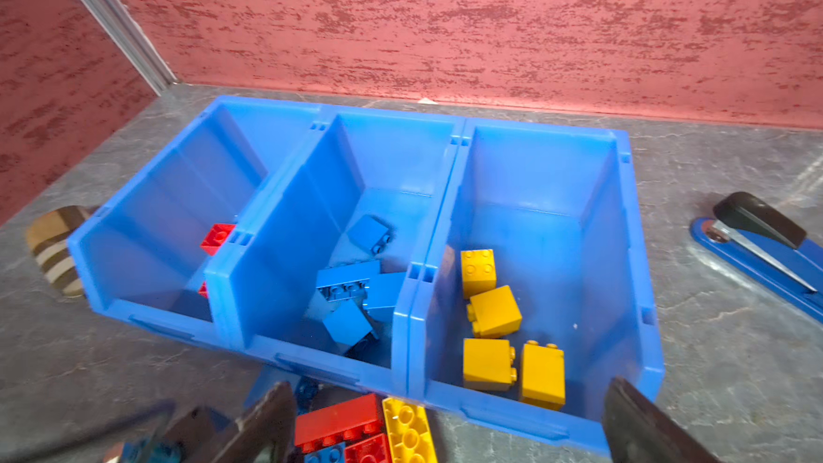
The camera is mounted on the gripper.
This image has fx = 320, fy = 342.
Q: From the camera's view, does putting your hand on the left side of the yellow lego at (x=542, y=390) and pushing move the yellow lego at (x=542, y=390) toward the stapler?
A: yes
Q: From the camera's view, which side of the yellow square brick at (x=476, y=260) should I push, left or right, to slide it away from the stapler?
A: right
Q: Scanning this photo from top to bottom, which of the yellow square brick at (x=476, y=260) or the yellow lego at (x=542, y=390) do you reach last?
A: the yellow lego
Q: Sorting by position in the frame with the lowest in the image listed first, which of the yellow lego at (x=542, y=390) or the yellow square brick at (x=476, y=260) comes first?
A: the yellow lego
